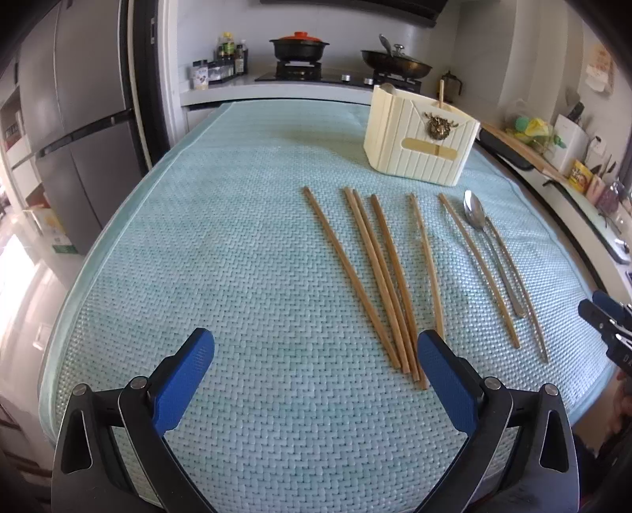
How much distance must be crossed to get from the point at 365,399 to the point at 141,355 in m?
0.164

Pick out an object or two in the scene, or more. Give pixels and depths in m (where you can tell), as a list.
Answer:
- cream utensil holder (420, 136): 0.290 m
- teal mat (237, 245): 0.224 m
- metal spoon (473, 215): 0.278 m
- fridge (71, 118)

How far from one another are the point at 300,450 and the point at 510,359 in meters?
0.192

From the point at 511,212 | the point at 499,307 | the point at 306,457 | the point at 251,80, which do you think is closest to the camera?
the point at 306,457

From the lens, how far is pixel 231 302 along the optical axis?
0.598ft

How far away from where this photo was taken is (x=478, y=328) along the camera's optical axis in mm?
176

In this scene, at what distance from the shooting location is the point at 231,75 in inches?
31.29

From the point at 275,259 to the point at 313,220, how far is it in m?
0.067

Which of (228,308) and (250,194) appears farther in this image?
(250,194)

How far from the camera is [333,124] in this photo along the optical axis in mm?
500

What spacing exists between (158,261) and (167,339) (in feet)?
0.283

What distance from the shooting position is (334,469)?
105mm

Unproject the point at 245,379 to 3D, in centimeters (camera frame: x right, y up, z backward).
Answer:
(-4.5, -7.8, -14.2)

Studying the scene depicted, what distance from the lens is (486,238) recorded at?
0.882 feet

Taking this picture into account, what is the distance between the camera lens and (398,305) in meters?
0.187

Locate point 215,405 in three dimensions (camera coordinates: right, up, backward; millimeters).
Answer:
(-63, -92, -127)

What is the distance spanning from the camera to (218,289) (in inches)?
7.43

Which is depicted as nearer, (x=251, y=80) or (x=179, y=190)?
(x=179, y=190)
